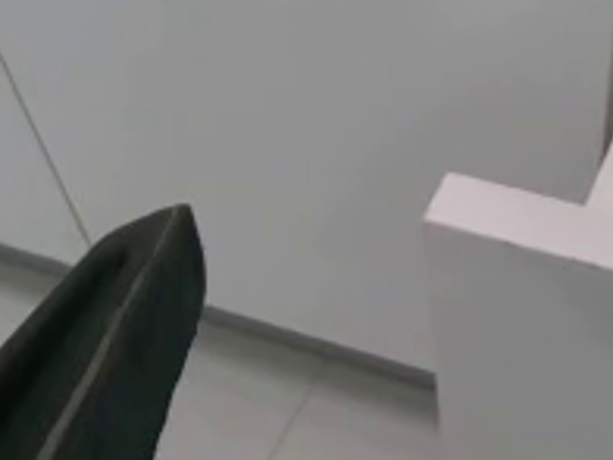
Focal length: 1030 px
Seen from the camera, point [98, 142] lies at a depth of 700 millimetres.
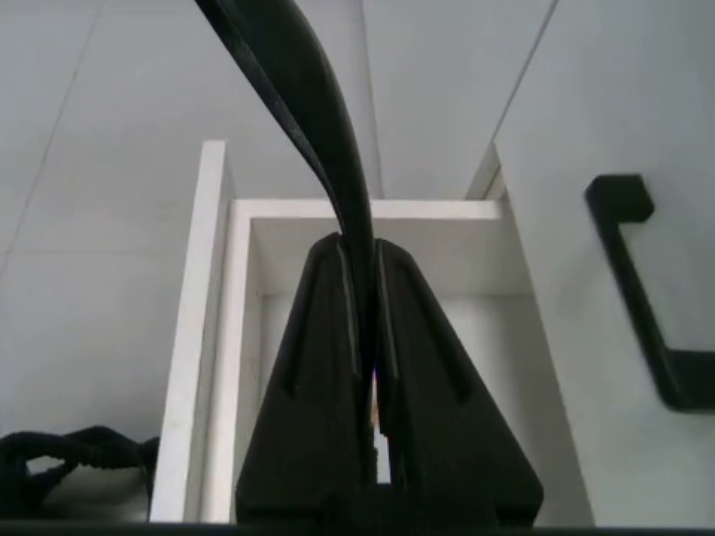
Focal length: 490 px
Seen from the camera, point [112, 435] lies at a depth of 609 millimetres.
